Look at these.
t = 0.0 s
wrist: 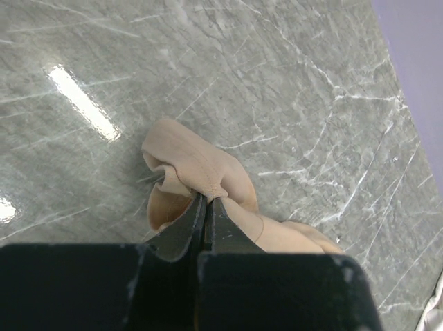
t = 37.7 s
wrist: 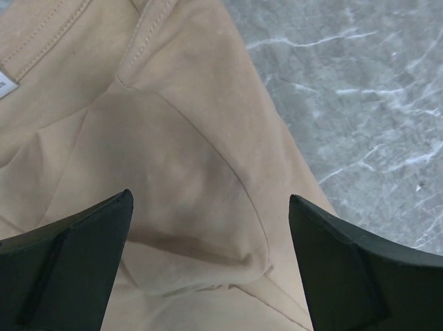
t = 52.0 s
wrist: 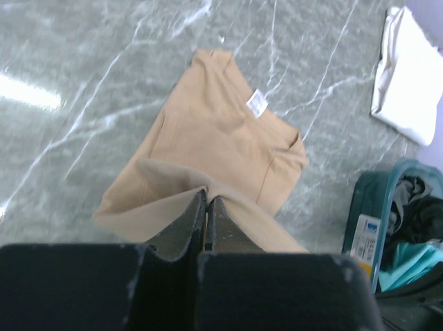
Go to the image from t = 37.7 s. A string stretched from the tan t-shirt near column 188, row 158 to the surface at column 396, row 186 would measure 25.4 centimeters.
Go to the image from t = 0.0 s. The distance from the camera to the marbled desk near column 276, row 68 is 34.3 centimeters.
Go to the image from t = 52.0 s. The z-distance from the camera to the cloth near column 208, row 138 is 36.6 centimeters.
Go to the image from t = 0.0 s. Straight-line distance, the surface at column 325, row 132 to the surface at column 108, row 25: 30.8 centimeters.
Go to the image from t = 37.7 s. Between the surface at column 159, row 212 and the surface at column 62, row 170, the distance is 7.3 centimeters.
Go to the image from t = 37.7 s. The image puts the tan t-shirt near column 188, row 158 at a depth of 20.0 centimeters.
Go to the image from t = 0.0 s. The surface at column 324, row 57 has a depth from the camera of 38.5 centimeters.
